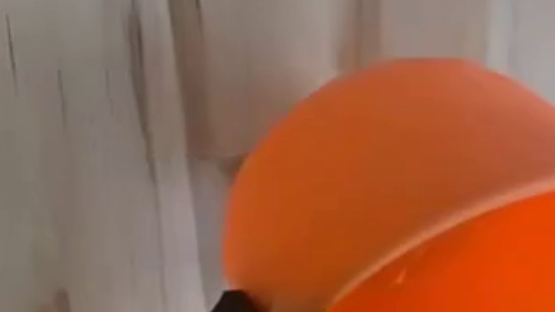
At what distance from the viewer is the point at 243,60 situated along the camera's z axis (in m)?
0.165

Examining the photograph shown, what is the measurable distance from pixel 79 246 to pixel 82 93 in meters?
0.049

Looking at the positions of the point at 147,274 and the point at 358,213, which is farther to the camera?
the point at 147,274

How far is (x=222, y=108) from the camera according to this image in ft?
0.551

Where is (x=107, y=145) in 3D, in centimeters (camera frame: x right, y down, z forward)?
(-5.1, -0.3, 16.6)

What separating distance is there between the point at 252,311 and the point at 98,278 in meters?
0.099

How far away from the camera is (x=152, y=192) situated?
171mm

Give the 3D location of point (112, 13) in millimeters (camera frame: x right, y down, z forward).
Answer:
(-46, -40, 158)

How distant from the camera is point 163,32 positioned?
0.528 ft

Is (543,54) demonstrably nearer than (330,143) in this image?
No

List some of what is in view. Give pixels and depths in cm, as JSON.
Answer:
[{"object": "orange measuring cup", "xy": [477, 253], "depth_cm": 14.3}]

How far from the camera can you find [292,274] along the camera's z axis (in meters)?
0.095

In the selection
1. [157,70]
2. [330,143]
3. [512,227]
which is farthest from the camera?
[157,70]

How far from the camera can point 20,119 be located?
0.161 m

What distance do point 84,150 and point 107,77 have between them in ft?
0.075

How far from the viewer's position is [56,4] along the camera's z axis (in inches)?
6.13

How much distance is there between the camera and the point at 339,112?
0.388 ft
